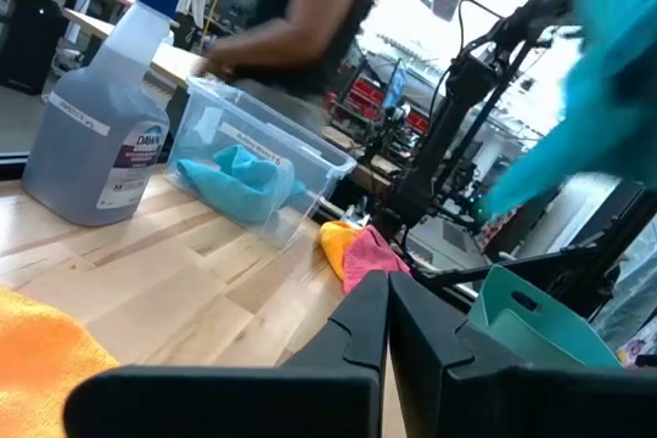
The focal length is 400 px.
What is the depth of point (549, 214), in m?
5.004
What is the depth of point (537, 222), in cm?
505.6
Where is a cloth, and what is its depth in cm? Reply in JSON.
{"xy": [31, 353], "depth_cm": 24.0}
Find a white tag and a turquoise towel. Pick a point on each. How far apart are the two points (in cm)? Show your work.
White tag: at (77, 114), depth ≈ 35.3 cm
Turquoise towel: at (245, 189), depth ≈ 56.7 cm
Gap across the image ≈ 10.6 cm
Depth gap = 56.7 - 35.3 = 21.4 cm
Distance = √(gap across the image² + depth gap²) = √(10.6² + 21.4²) = 23.9 cm
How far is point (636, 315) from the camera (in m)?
2.643
